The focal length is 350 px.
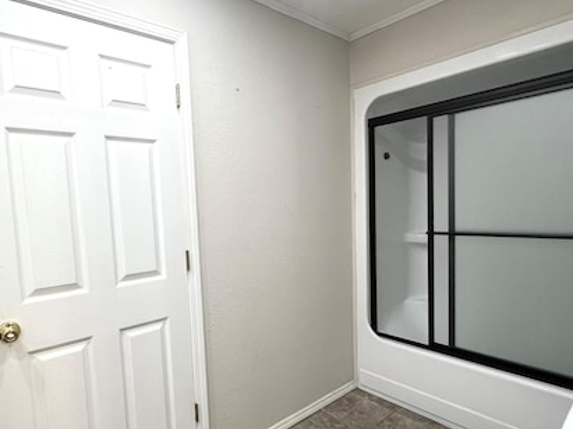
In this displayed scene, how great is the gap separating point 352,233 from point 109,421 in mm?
1790

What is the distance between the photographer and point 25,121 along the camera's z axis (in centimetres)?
115

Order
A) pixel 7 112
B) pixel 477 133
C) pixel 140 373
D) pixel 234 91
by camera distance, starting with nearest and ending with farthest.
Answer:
pixel 7 112, pixel 140 373, pixel 234 91, pixel 477 133

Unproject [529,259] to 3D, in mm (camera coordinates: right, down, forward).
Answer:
(1429, 283, 2194)

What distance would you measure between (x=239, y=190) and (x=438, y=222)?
53.9 inches

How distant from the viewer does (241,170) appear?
5.88 feet

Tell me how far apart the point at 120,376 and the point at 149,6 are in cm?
158

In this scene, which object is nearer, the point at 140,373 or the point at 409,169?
the point at 140,373

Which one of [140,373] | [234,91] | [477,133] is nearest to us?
[140,373]

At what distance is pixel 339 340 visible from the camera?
7.79 ft

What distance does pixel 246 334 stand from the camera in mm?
1809

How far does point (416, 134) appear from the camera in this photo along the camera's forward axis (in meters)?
2.93

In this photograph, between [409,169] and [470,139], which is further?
[409,169]

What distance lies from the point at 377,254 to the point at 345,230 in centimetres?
36

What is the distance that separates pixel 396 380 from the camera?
2.30 meters

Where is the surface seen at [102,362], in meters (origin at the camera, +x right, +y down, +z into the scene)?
(-0.75, 0.61, 1.31)

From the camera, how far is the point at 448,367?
2090 mm

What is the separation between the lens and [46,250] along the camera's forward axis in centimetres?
118

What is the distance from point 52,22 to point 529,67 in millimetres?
2524

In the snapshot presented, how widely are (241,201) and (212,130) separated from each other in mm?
381

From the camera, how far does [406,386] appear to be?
2247 mm

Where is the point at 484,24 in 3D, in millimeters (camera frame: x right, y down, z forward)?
(988, -955, 1919)

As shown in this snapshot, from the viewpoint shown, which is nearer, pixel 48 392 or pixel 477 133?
pixel 48 392
